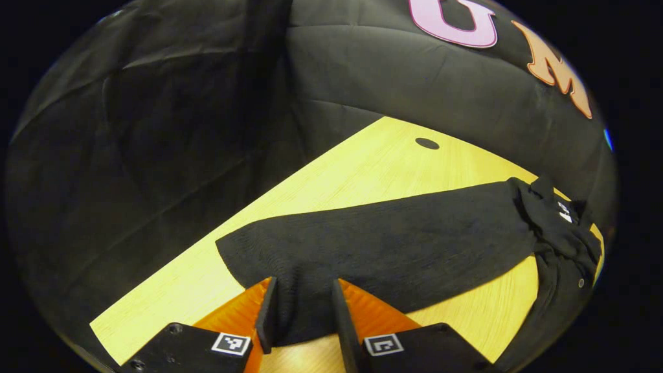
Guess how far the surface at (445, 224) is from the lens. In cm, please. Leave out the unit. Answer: 20.3
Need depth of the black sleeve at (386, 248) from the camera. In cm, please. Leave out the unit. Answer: 17.1
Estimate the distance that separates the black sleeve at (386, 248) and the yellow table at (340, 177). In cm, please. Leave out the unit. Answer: 12.7
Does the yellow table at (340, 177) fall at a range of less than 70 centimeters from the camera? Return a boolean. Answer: True
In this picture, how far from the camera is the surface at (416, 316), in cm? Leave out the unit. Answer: 12.0
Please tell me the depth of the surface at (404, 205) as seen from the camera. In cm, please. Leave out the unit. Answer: 22.3
